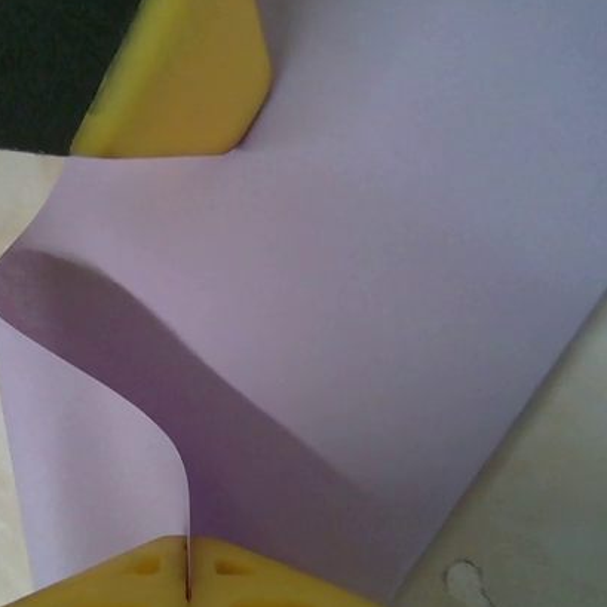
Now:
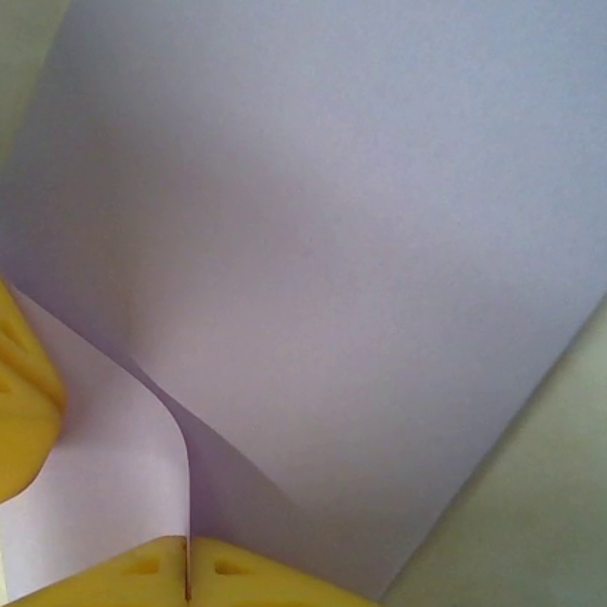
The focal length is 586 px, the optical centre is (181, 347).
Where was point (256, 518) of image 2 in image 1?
[279, 487]
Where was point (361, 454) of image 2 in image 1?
[374, 426]
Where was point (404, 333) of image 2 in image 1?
[411, 318]
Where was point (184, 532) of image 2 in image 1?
moved
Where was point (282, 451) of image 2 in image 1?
[303, 426]
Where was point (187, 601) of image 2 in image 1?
on the gripper
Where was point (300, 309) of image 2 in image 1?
[319, 299]
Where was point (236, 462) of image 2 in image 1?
[262, 437]
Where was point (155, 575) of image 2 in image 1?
on the gripper
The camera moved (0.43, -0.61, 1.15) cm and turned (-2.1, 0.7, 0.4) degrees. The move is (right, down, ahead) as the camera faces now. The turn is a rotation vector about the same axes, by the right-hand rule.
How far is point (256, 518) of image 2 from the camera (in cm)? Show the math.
Same point in image 1: (279, 487)
Lens distortion: small
Corrected for the turn = (279, 487) rotated by (2.1, -0.7, -0.4) degrees = (272, 464)
Disparity in y = 464 - 518 = -54 px
Pixels from centre = 464 - 347 = 117 px
Depth = (focal length * move down - pixels from centre * move ahead) / disparity = (586 * (-0.61) - 117 * 1.15) / (-54) = (-357.46 - 134.55) / (-54) = -492.01 / (-54) = 9.1 cm
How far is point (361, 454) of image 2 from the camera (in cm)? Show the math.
Same point in image 1: (374, 426)
Lens distortion: small
Corrected for the turn = (374, 426) rotated by (2.1, -0.7, -0.4) degrees = (366, 403)
Disparity in y = 403 - 454 = -51 px
Pixels from centre = 403 - 347 = 56 px
Depth = (focal length * move down - pixels from centre * move ahead) / disparity = (586 * (-0.61) - 56 * 1.15) / (-51) = (-357.46 - 64.4) / (-51) = -421.86 / (-51) = 8.3 cm
